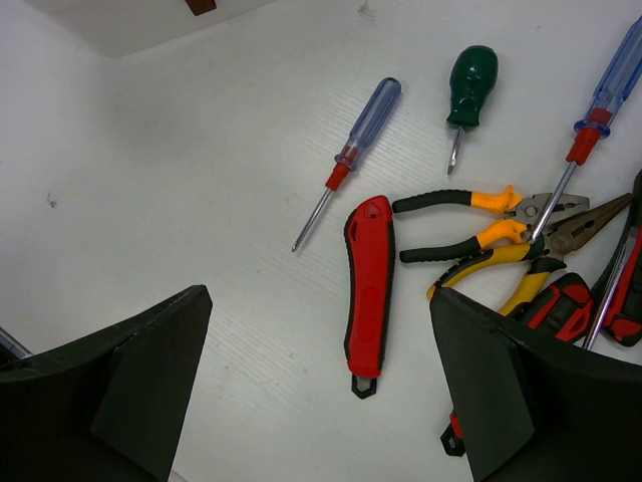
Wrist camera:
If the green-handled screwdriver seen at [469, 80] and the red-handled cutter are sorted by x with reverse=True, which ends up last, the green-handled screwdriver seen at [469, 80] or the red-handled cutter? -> The red-handled cutter.
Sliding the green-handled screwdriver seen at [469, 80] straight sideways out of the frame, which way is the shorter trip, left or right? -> Right.
